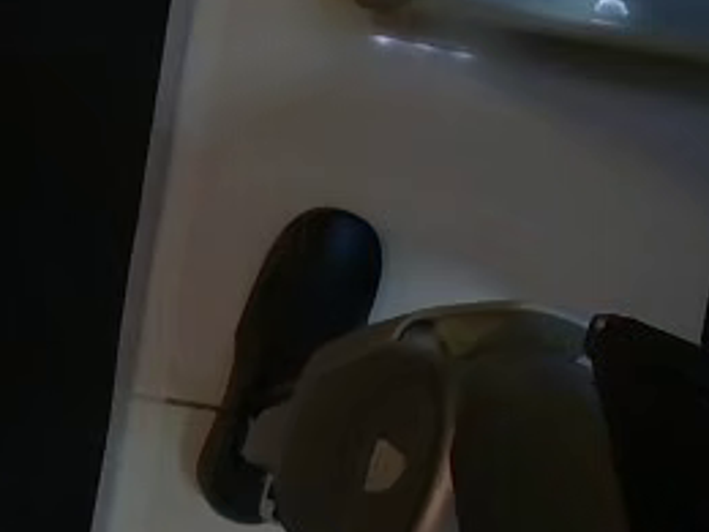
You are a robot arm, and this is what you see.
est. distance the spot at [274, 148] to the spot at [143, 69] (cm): 8.7
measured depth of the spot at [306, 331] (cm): 61.5
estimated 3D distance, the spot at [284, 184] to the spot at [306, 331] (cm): 8.6
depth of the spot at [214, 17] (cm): 61.2
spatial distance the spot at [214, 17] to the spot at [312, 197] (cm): 11.7
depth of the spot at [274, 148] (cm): 62.6
